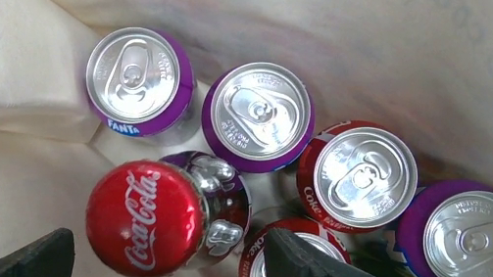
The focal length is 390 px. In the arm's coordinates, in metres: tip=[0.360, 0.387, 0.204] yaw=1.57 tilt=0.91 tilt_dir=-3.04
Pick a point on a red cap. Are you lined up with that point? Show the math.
Red cap: pixel (145, 216)
Spot straight below the gripper: (170, 234)
Offset right in the image: about 0.005 m, ignoring height (the point only appears left of the landing spot because of the viewpoint)
Offset up in the image: about 0.010 m
Image right, in the arm's axes = (cos(yaw), sin(yaw)) = (cos(1.57), sin(1.57)) = (0.001, 1.000)
Image up, in the arm's axes = (-sin(yaw), cos(yaw)) = (-1.000, 0.001)
Move = offset right * image right + offset up * image up = 0.005 * (0.001, 1.000) + 0.010 * (-1.000, 0.001) = (-0.010, 0.005) m
Goal = tip + move = (0.360, 0.387) + (-0.010, 0.005) = (0.350, 0.392) m
Distance to move = sqrt((-0.010)^2 + 0.005^2) = 0.011 m
Lined up (within 0.02 m)? 0.011 < 0.02, so yes
